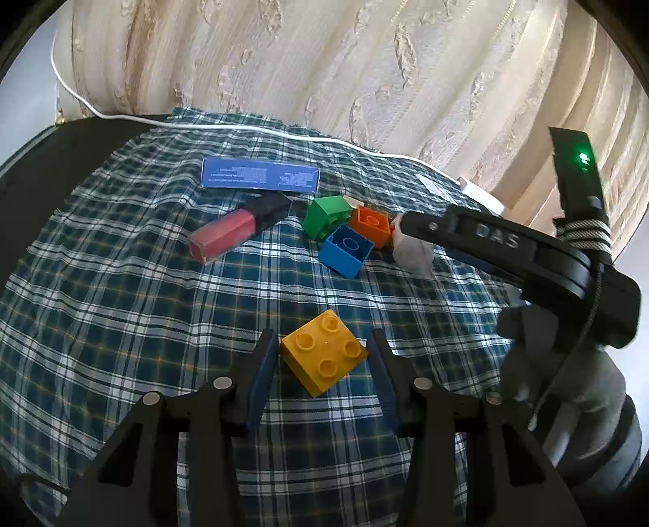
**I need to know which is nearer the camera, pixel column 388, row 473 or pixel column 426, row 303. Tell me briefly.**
Should be pixel column 388, row 473.

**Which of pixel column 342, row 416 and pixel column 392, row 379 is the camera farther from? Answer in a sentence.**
I'd go with pixel column 342, row 416.

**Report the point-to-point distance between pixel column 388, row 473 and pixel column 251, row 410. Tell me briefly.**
Straight line: 0.094 metres.

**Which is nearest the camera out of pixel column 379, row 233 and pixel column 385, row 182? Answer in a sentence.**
Pixel column 379, row 233 is closer to the camera.

